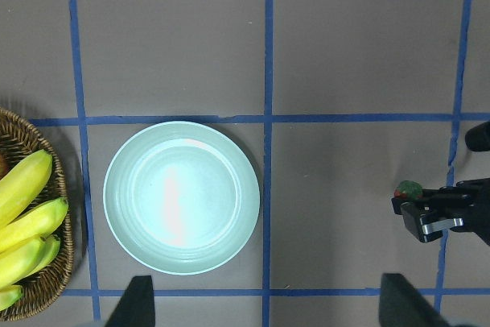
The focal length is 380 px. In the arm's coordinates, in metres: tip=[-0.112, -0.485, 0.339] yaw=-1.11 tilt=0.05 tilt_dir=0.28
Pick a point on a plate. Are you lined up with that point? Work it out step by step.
Plate: at (181, 188)
Where the gripper would land: (251, 183)
Offset right in the image ≈ -0.092 m
Offset up in the image ≈ -0.008 m
Image right, in the arm's axes = (cos(yaw), sin(yaw)) = (cos(-1.11), sin(-1.11)) = (0.445, -0.896)
Image up, in the arm's axes = (-sin(yaw), cos(yaw)) = (0.896, 0.445)
Move = offset right × image right + offset up × image up = -0.092 × (0.445, -0.896) + (-0.008) × (0.896, 0.445) = (-0.048, 0.079) m
Goal = tip + move = (-0.112, -0.485) + (-0.048, 0.079) = (-0.160, -0.406) m
Distance to move = √((-0.048)² + 0.079²) = 0.092 m
Lined up (within 0.02 m)? 0.092 ≥ 0.02, so no
